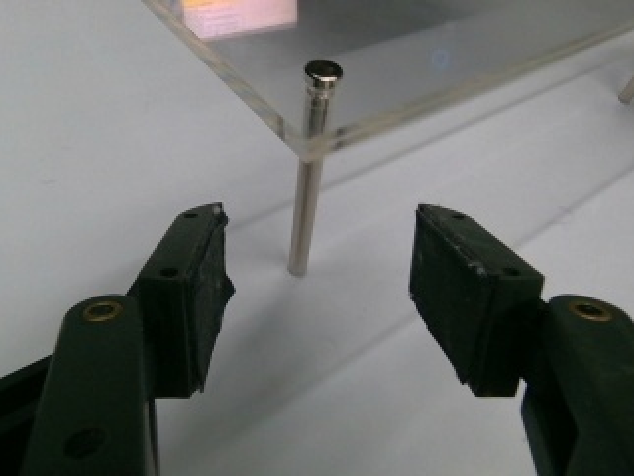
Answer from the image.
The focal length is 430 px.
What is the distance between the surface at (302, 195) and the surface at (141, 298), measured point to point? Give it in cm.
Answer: Approximately 5.3 centimeters
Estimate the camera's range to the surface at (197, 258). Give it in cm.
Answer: Approximately 7.7 centimeters
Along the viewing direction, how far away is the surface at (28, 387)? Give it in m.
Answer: Approximately 0.061 meters
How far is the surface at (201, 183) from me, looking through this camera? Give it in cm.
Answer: Approximately 14.7 centimeters
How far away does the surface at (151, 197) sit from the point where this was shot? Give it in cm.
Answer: Approximately 14.0 centimeters
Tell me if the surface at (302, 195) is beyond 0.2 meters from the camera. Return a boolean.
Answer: False
